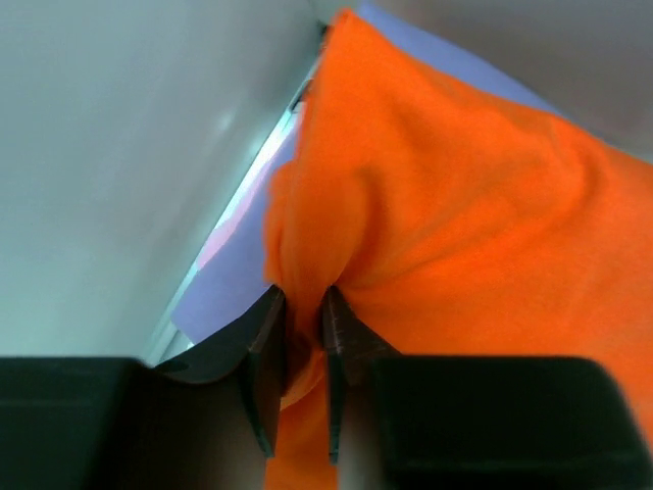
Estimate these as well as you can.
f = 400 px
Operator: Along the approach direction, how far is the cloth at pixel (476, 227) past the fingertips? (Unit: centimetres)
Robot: approximately 3.7 centimetres
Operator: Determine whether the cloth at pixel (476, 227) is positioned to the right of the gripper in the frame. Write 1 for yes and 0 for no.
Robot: 1
